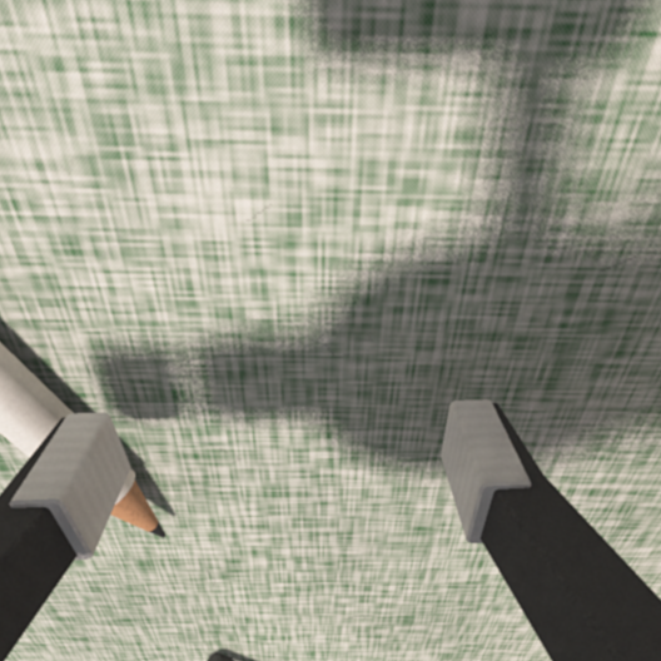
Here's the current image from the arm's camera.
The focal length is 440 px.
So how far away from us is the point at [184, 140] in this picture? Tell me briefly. 0.085 metres, roughly.
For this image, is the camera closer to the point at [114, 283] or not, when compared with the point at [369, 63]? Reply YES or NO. NO.
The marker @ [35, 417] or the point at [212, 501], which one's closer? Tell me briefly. The marker @ [35, 417].
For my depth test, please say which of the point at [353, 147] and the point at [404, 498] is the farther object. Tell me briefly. That would be the point at [404, 498].
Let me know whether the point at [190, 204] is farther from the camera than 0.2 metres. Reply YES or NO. NO.
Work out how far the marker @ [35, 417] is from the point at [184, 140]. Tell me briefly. Somewhere around 0.076 metres.
